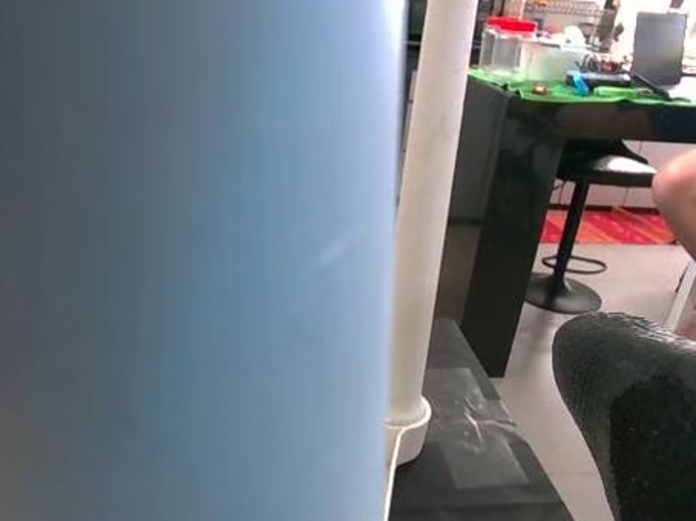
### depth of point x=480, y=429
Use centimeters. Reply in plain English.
Maybe 54.2 cm.

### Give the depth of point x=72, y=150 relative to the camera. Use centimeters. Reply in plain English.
Approximately 7.3 cm.

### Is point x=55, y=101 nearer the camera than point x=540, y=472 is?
yes

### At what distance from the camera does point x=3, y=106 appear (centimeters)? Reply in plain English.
Roughly 7.0 cm.

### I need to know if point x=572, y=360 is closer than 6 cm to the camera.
no

